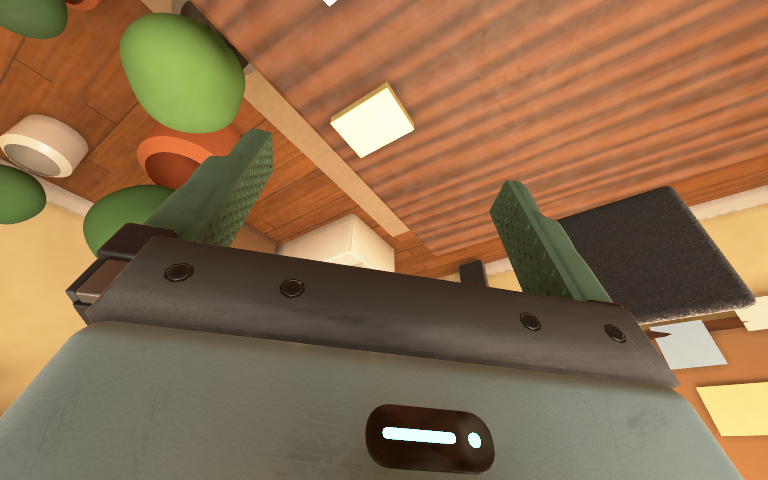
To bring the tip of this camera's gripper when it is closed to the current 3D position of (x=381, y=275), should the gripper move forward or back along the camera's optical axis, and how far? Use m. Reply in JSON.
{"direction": "back", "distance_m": 0.082}

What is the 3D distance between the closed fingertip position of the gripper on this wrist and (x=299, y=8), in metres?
0.456

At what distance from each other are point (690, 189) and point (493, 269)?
123.9cm

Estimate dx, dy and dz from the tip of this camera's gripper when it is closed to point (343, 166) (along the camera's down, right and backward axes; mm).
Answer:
(-363, -221, -1505)

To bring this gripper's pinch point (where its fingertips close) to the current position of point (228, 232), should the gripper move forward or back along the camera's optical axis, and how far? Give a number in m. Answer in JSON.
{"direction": "back", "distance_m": 0.047}

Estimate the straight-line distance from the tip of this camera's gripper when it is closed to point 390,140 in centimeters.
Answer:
50.0

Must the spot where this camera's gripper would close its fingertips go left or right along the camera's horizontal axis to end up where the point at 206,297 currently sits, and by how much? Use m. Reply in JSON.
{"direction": "left", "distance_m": 0.035}

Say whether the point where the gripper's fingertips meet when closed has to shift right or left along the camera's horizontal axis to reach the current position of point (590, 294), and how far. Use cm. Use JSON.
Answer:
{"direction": "right", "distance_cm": 6.2}

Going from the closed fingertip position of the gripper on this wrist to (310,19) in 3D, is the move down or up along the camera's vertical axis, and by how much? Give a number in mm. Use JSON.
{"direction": "up", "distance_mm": 303}

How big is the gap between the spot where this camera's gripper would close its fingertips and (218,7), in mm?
503

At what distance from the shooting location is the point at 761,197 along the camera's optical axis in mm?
1753

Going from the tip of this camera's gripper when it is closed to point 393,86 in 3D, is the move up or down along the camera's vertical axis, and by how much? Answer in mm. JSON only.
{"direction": "up", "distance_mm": 244}

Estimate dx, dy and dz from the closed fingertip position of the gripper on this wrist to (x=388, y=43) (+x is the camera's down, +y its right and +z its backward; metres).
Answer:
(-0.284, 0.004, -0.345)

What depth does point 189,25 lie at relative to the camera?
0.699 metres

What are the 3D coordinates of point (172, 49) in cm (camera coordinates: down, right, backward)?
(-42.0, -46.7, -68.0)

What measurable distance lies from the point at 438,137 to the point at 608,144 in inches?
14.28

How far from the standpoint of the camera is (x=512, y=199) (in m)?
0.141

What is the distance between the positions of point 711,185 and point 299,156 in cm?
233.3

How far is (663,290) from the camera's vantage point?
0.930 meters

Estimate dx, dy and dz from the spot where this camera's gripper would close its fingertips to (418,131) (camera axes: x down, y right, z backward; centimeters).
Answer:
(-19.0, 6.7, -47.9)
